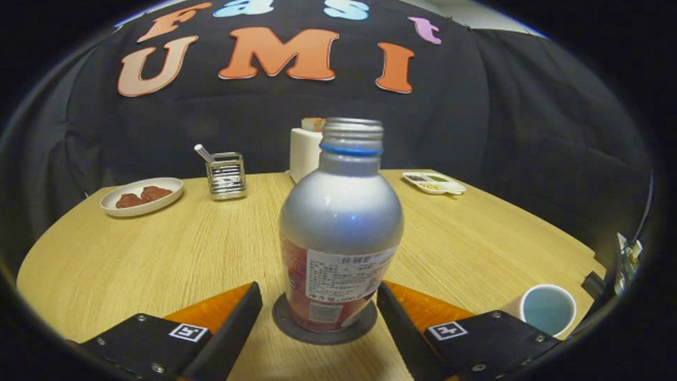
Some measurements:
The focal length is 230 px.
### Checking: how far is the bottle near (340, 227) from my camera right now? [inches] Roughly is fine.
3 in

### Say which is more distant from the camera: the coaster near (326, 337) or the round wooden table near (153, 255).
the round wooden table

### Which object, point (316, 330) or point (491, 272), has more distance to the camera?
point (491, 272)

